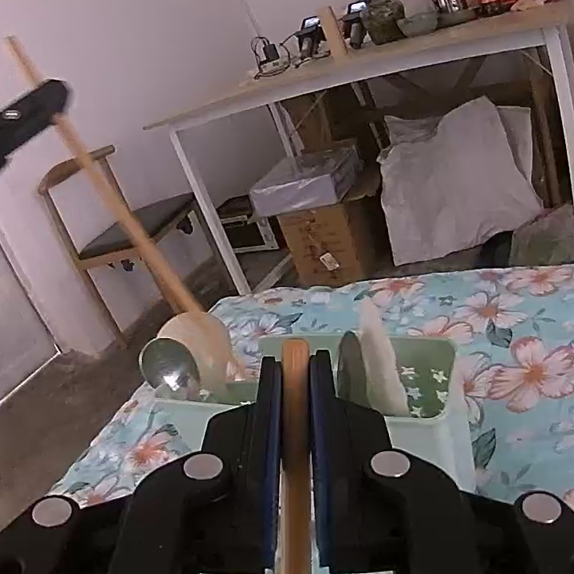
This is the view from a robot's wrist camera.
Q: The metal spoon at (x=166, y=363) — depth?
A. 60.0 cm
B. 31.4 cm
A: B
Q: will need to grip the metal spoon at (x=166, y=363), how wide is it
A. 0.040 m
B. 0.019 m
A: A
